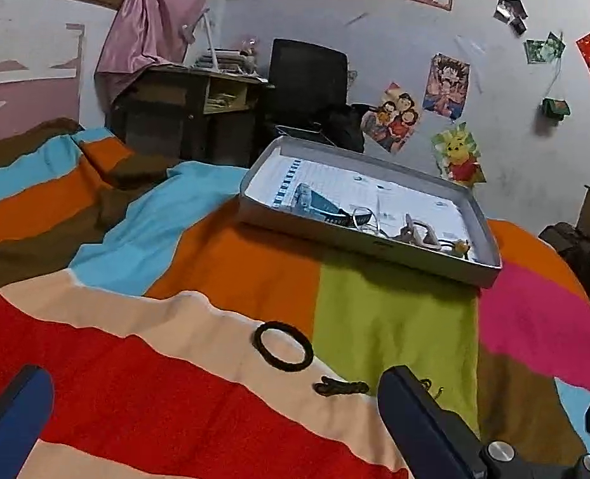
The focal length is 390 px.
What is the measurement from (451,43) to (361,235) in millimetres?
2136

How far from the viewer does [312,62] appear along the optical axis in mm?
2013

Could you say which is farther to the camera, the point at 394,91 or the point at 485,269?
the point at 394,91

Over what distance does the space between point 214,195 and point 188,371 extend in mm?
384

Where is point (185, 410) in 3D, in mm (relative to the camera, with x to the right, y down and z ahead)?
(-75, 124, 255)

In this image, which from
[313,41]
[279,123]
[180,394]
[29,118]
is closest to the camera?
[180,394]

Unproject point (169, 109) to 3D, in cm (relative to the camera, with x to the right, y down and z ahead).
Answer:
(-40.5, -44.3, 121.6)

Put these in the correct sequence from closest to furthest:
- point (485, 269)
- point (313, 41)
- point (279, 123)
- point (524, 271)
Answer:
point (485, 269)
point (524, 271)
point (279, 123)
point (313, 41)

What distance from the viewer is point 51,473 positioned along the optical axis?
17.2 centimetres

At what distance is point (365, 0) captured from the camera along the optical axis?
1.99 metres

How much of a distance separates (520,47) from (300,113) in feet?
4.96

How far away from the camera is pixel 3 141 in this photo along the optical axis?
75.5 centimetres

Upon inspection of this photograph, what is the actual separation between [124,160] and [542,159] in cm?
239.4

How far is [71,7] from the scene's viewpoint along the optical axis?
0.89m

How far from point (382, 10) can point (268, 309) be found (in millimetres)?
2226

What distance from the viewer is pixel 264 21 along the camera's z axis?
2106mm

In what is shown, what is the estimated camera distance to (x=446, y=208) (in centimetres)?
61.4

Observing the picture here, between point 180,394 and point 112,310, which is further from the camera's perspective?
point 112,310

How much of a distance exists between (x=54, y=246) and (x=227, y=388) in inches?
16.52

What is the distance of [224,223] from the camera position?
489 millimetres

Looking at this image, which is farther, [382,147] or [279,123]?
[382,147]

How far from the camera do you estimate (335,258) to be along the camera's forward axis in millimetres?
465

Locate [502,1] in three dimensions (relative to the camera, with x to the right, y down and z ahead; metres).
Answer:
(1.361, -1.442, 1.840)
